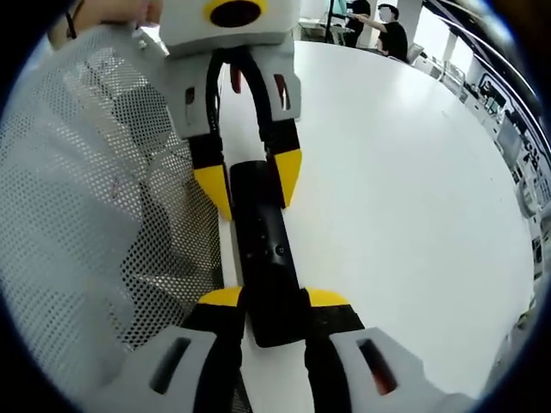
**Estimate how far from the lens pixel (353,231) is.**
~15.2 cm

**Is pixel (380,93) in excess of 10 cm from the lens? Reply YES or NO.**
YES

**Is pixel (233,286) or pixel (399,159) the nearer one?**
Pixel (233,286)

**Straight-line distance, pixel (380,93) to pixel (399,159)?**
~21.0 cm

